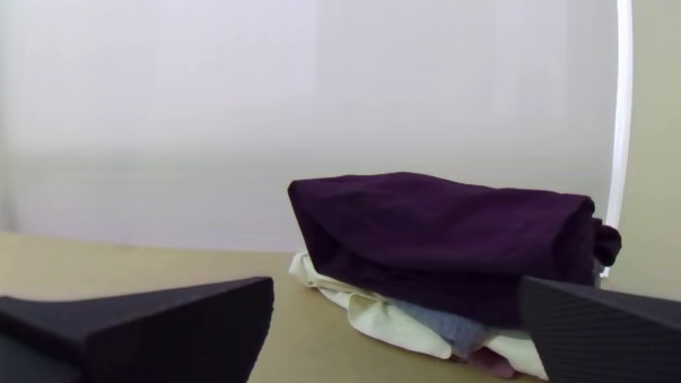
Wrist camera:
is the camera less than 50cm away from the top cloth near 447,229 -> Yes.
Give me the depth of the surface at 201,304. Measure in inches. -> 2.8in.
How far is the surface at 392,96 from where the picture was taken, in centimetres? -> 61.1cm.
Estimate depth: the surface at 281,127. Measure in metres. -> 0.627m.
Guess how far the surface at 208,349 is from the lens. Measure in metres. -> 0.073m.
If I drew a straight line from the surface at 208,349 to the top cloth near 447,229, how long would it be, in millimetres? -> 257mm.
